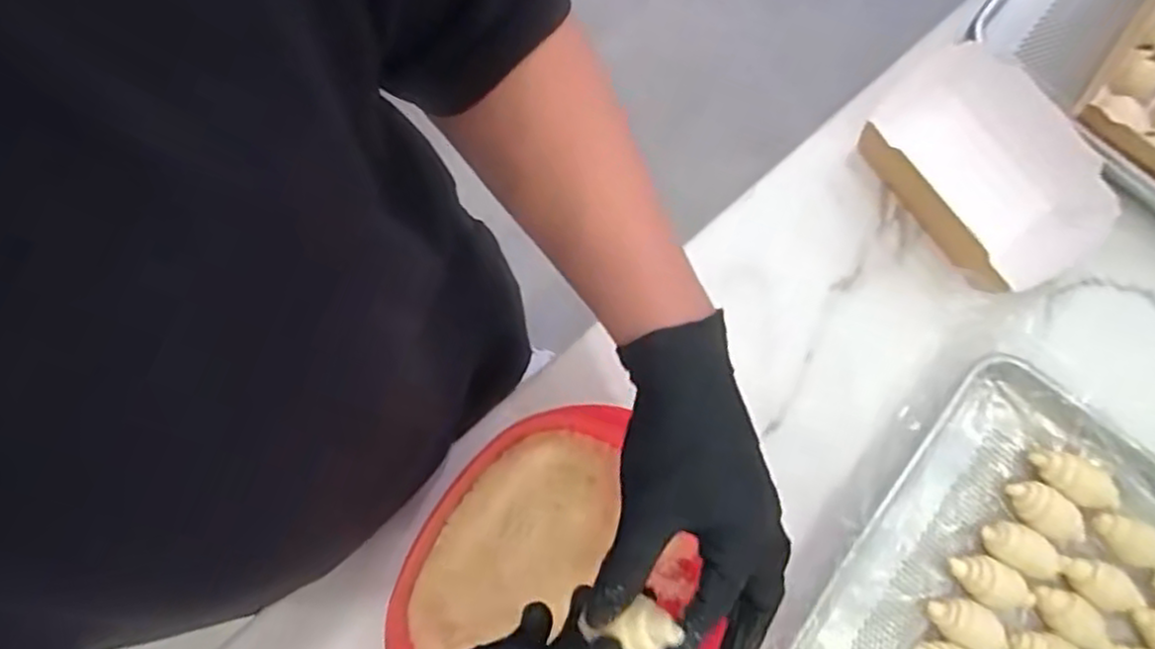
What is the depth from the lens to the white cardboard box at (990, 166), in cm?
57.4
